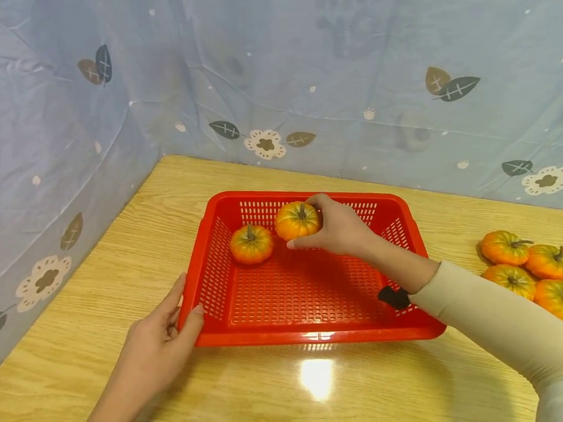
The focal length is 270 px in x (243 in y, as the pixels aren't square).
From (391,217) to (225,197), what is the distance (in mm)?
298

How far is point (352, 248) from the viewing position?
1.126 ft

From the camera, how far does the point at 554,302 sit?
406mm

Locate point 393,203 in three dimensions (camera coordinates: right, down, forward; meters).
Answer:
(0.201, -0.016, 0.472)

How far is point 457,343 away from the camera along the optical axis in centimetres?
41.7

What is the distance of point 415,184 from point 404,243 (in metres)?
0.26

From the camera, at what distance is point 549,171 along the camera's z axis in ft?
1.73

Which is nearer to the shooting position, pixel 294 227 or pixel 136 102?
pixel 294 227

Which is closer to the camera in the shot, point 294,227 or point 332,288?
point 294,227

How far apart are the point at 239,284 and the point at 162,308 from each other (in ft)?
0.53

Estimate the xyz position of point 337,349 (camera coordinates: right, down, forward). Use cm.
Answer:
(8.6, 23.8, 41.5)

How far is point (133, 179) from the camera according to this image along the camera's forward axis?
600 millimetres

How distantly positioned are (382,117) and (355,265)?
31.6cm

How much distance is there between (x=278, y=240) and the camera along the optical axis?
0.55 m

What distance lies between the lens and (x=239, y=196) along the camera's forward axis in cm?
48.5

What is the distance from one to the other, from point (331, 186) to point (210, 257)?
32.7 centimetres

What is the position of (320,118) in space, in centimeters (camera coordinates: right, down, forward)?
(7.8, -20.2, 53.5)

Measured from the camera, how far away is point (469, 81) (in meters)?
0.42

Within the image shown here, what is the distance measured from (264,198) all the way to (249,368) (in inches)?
11.40

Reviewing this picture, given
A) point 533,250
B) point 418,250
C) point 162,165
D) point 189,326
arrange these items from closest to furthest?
1. point 189,326
2. point 418,250
3. point 533,250
4. point 162,165

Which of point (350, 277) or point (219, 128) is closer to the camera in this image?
point (350, 277)

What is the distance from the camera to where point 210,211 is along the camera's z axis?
45.6 centimetres

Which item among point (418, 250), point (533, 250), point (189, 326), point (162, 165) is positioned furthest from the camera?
point (162, 165)
